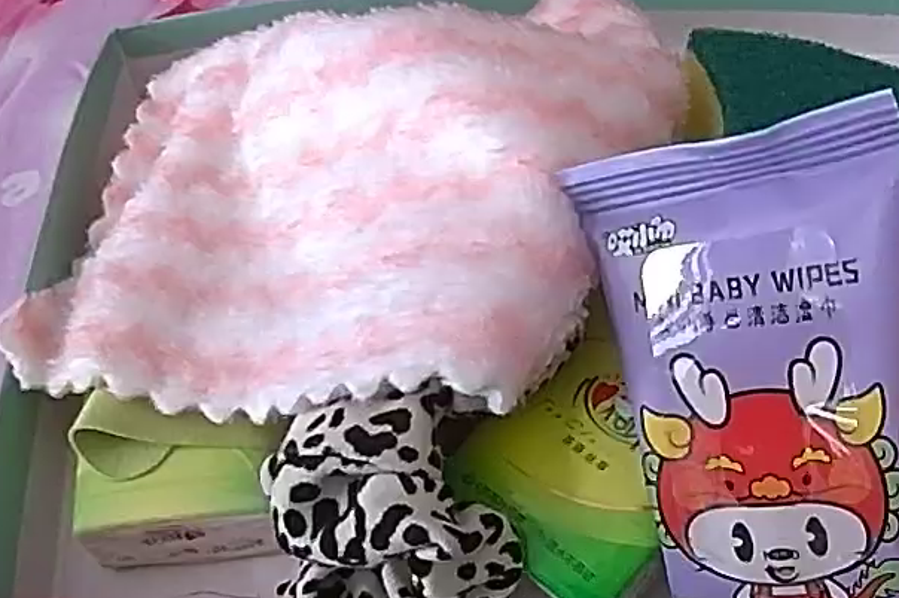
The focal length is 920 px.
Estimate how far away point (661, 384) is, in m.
0.154
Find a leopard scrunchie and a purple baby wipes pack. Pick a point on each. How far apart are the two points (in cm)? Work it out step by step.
Leopard scrunchie: pixel (387, 548), depth ≈ 15.6 cm
Purple baby wipes pack: pixel (767, 384), depth ≈ 14.4 cm
Difference in the image plane ≈ 6.8 cm
Depth difference = 15.6 - 14.4 = 1.2 cm
Distance = sqrt(difference in the image plane^2 + depth difference^2) = sqrt(6.8^2 + 1.2^2) = 6.9 cm
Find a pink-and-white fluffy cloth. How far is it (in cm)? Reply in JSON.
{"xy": [350, 206], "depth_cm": 18.1}
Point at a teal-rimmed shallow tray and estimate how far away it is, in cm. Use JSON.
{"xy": [18, 414], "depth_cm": 19.3}
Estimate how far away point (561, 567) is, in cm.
17.0
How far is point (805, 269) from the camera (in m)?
0.135
